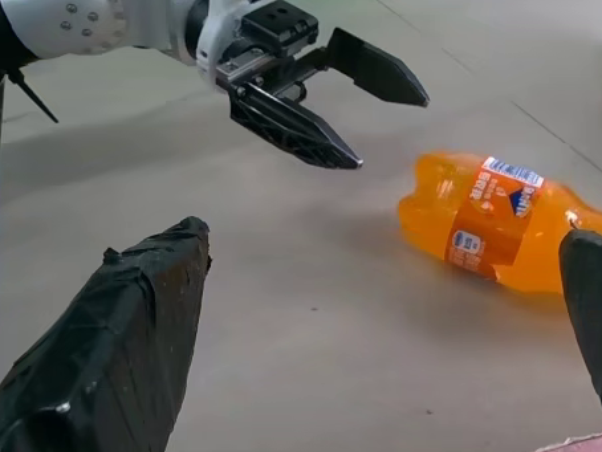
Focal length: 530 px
Depth reading at the surface at <280, 198>? Tell me briefly.
332 mm from the camera.

Where along the depth axis is the surface at <180, 244>, counting from the camera? Answer in a sentence.
I'd say 91 mm.

How far into the scene is the surface at <521, 259>, counting from the camera? Tell me briefly.
Roughly 251 mm from the viewpoint.

Is the surface at <151, 187> further back in the scene than the surface at <93, 0>?
Yes

What's the depth of the surface at <524, 68> in this frame? Tell me briefly.
Looks like 444 mm.

distance camera the surface at <458, 370>
Tell me briefly.
Roughly 241 mm.

